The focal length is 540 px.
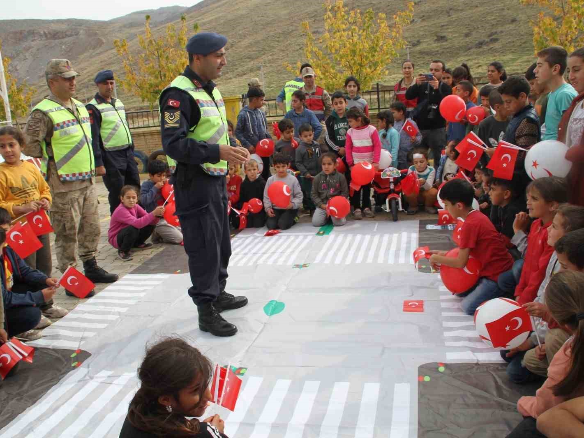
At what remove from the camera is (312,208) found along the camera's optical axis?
22.4 feet

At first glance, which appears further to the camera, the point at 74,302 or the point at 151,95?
the point at 151,95

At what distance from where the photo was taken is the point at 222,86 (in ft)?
117

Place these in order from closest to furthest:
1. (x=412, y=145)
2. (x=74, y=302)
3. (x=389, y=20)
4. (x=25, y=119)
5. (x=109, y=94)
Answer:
(x=74, y=302), (x=109, y=94), (x=412, y=145), (x=25, y=119), (x=389, y=20)

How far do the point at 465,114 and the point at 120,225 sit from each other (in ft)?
12.9

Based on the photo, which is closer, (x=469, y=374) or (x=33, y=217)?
(x=469, y=374)

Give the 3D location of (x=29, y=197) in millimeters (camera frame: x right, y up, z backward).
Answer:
(-2099, 176, -4267)

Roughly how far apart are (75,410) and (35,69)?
72032 millimetres

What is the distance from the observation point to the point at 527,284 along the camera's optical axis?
10.5ft

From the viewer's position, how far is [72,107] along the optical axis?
462 cm

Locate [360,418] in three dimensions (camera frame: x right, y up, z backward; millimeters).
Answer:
(335, -983, -2655)

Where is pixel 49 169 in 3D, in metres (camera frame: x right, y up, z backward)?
(-2.08, 0.43, -4.59)

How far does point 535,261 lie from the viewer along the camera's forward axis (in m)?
3.16

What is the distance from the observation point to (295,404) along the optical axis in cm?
282

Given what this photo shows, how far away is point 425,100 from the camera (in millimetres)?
6938

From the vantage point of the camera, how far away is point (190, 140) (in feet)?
10.8

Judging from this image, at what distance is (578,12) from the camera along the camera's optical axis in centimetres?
1332

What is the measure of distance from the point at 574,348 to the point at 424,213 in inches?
171

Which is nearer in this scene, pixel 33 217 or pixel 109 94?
pixel 33 217

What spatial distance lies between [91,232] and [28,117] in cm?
113

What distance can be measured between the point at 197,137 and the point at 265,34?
50.4 metres

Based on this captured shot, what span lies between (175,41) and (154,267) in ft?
53.5

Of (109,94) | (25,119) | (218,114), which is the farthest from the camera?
(25,119)
